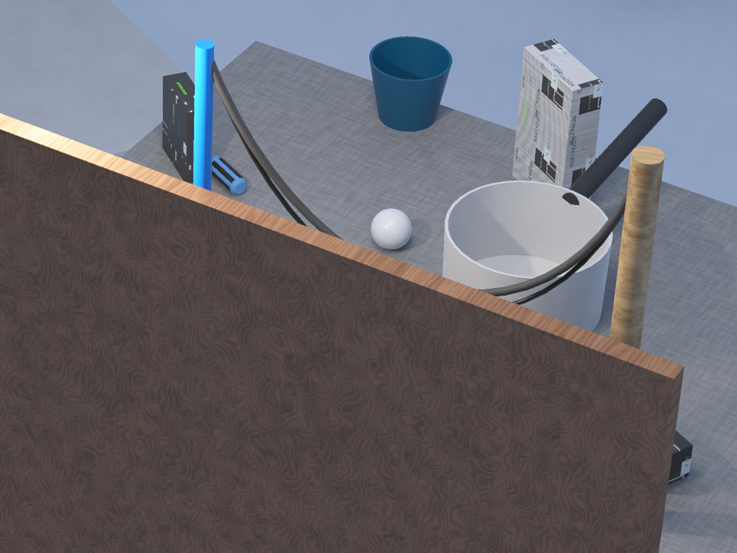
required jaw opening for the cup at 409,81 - 0.08 meters
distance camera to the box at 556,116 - 3.23 meters
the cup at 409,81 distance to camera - 3.35 meters
